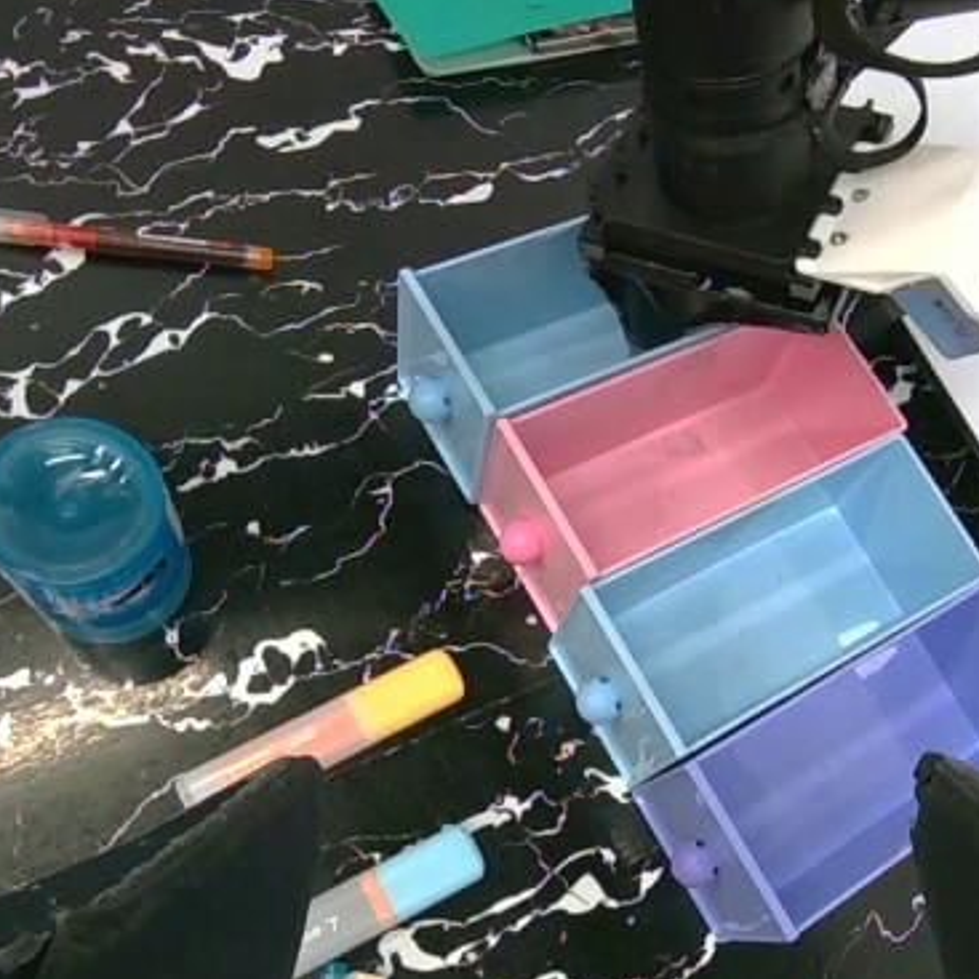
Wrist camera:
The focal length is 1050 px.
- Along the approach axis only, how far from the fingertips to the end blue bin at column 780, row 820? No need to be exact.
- 6 in
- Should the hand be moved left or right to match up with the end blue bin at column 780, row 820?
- Right
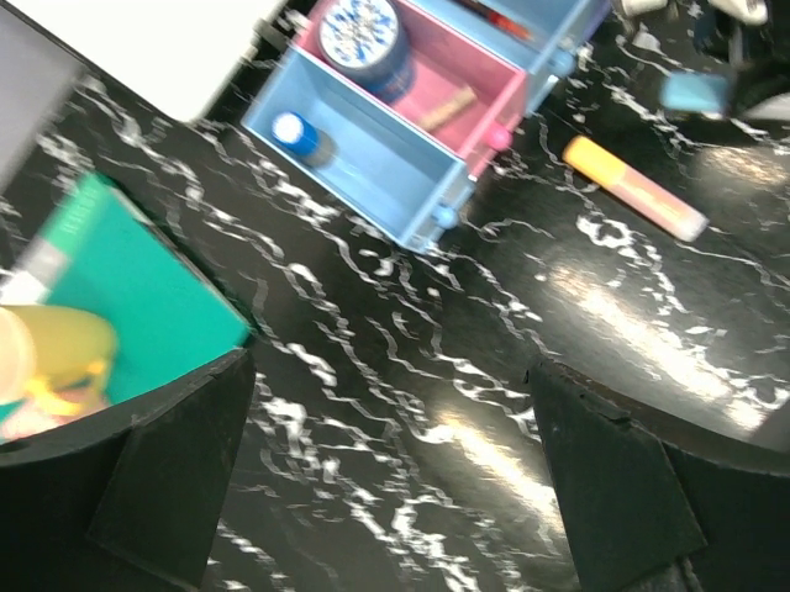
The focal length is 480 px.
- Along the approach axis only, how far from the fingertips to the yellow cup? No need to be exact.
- 6 in
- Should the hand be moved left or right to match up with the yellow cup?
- Left
